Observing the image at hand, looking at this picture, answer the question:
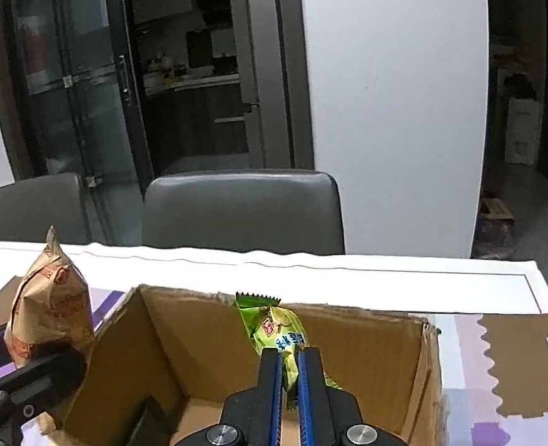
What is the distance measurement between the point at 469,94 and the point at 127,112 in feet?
4.262

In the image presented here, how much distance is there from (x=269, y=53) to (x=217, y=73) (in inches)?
89.89

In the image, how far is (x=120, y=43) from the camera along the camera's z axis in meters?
1.362

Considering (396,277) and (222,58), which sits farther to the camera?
(222,58)

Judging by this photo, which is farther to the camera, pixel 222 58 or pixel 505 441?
pixel 222 58

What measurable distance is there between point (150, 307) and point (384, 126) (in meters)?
1.086

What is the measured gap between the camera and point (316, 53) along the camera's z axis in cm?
115.2

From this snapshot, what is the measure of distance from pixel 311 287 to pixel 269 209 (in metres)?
0.174

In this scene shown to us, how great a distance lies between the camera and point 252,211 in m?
0.657

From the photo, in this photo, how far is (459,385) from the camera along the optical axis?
0.343 meters

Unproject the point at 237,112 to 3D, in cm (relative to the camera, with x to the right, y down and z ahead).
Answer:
(-32.3, -98.3, 333.9)

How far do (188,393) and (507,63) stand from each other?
3676 millimetres

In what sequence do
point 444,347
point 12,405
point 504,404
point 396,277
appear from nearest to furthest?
point 12,405 → point 504,404 → point 444,347 → point 396,277

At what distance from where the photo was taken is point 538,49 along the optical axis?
8.147ft

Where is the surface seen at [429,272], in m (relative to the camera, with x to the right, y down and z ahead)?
(0.226, 0.069, 0.529)

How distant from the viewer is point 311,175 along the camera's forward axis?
638 mm

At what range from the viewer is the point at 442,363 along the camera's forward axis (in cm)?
37.4

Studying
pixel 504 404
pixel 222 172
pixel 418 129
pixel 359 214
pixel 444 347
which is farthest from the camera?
pixel 359 214

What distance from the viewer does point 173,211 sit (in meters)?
0.694

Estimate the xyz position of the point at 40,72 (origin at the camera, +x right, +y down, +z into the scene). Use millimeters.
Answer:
(-1130, -751, 1533)

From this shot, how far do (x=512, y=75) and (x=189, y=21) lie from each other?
3.013 meters

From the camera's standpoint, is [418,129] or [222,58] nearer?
[418,129]

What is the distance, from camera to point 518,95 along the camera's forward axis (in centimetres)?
274.2
